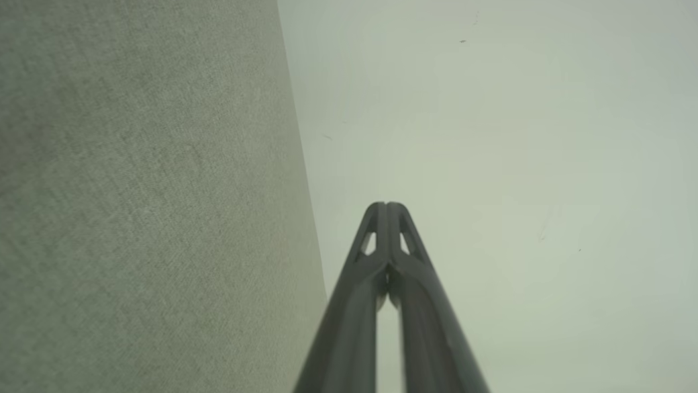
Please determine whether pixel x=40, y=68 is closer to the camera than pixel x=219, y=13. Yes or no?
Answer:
yes
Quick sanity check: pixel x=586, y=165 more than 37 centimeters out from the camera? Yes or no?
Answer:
yes
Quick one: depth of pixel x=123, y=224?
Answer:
~16 centimeters
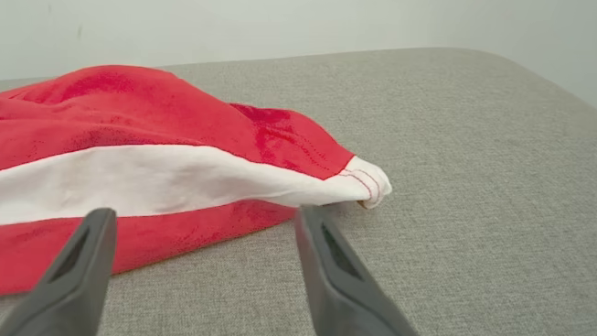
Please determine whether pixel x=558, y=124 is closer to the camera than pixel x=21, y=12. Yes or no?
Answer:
yes
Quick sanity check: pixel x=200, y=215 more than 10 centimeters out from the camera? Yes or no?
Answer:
yes
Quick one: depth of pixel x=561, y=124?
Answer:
~38 centimeters
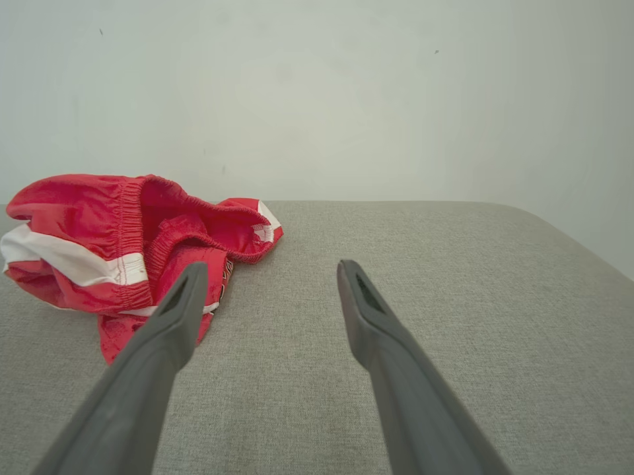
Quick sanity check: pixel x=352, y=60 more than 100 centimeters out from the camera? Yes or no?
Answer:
no
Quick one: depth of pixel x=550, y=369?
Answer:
~23 centimeters
